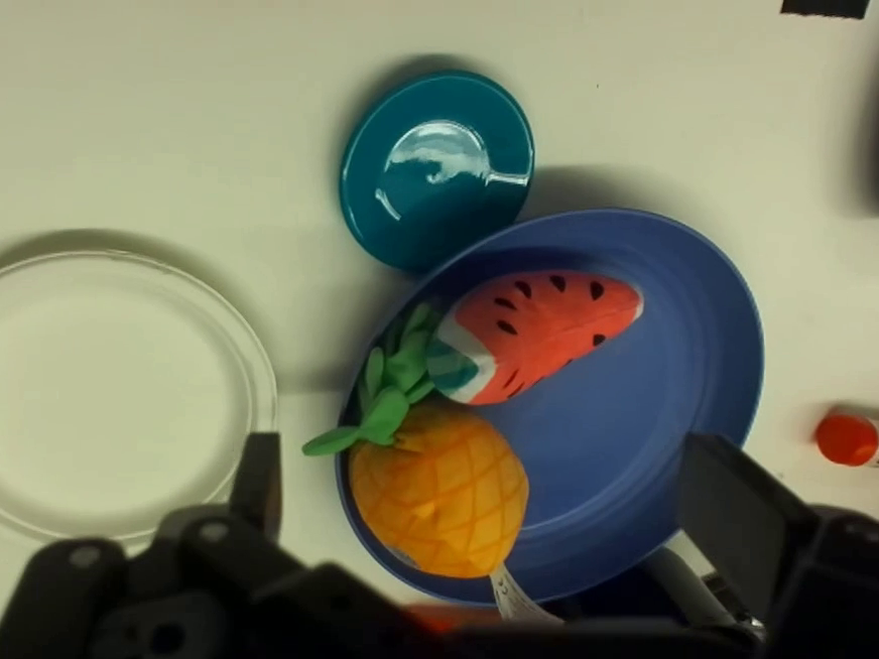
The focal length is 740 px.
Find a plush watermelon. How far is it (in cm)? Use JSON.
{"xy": [541, 333], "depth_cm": 35.1}
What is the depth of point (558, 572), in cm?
47.8
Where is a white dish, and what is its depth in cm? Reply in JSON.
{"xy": [95, 392], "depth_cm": 38.3}
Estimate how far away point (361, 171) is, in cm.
35.1
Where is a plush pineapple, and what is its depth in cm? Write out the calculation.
Pixel: (442, 495)
Endpoints: (362, 374), (510, 550)
Apparent size = √((510 − 362)² + (550 − 374)²) = 230 px
Actual size ≈ 11.6 cm
Depth = focal length × actual size ÷ apparent size = 740 × 11.6 ÷ 230 = 37.3 cm
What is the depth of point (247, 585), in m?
0.099
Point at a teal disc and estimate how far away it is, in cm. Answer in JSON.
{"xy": [435, 151], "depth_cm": 35.7}
